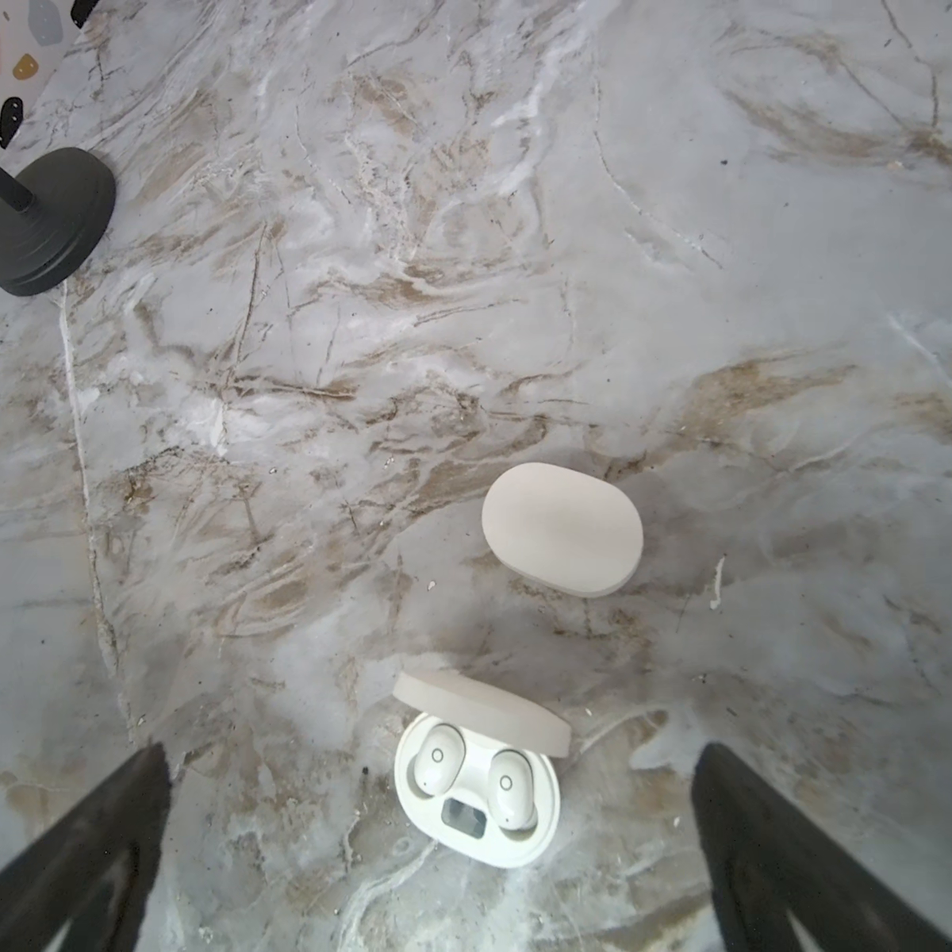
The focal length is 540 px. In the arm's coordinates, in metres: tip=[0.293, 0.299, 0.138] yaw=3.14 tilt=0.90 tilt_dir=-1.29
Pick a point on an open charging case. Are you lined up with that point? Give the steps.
Open charging case: at (545, 817)
Spot straight below the gripper: (504, 746)
Error right in the image ≈ 0.005 m
Error up in the image ≈ -0.022 m
Image right, in the arm's axes = (cos(yaw), sin(yaw)) = (cos(3.14), sin(3.14)) = (-1.000, 0.002)
Image up, in the arm's axes = (-sin(yaw), cos(yaw)) = (-0.002, -1.000)
Move = error right × image right + error up × image up = 0.005 × (-1.000, 0.002) + (-0.022) × (-0.002, -1.000) = (-0.005, 0.022) m
New position = tip + move = (0.293, 0.299) + (-0.005, 0.022) = (0.288, 0.321) m
Length of the move = √((-0.005)² + 0.022²) = 0.023 m
Lined up (within 0.02 m)? 0.023 ≥ 0.02, so no
